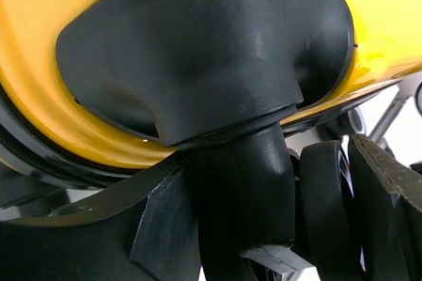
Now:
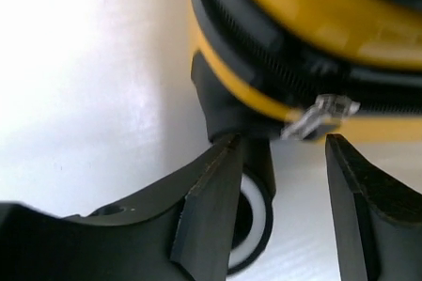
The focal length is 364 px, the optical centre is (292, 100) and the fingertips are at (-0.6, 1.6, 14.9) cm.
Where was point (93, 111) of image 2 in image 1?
out of view
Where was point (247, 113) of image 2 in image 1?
[36, 186]
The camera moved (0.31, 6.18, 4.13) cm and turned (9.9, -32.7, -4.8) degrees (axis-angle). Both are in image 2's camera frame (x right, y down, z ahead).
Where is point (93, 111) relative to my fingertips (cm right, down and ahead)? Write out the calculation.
Same point in image 1: out of view, so can't triangulate
Depth ~ 20.4 cm
Right of the camera = (x - centre x) * depth / focal length = (93 - 292) * 20.4 / 364 = -11.2 cm
Down from the camera = (y - centre y) * depth / focal length = (111 - 100) * 20.4 / 364 = 0.6 cm
Offset = (right, down, depth) - fingertips = (-11.2, 0.6, 20.4) - (-0.6, 1.6, 14.9) = (-10.6, -1.0, 5.5) cm
Between the fingers? no
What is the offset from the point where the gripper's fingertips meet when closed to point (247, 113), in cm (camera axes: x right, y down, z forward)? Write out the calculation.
Same point in image 1: (36, 186)
Lens distortion: small
With the camera's turn undone = (36, 186) rotated by (-9.9, 32.7, 4.8) degrees = (264, 222)
Disparity in y = 222 - 113 = 109 px
Pixels from centre = 222 - 100 = 122 px
Depth = (focal length * move down - pixels from centre * move ahead) / disparity = (364 * 6.18 - 122 * 4.13) / 109 = (2249.52 - 503.86) / 109 = 1745.66 / 109 = 16.0 cm
Right of the camera = (x - centre x) * depth / focal length = (247 - 292) * 16.0 / 364 = -2.0 cm
Down from the camera = (y - centre y) * depth / focal length = (113 - 100) * 16.0 / 364 = 0.6 cm
Offset = (right, down, depth) - fingertips = (-2.0, 0.6, 16.0) - (-0.6, 1.6, 14.9) = (-1.4, -1.0, 1.1) cm
Between the fingers? no
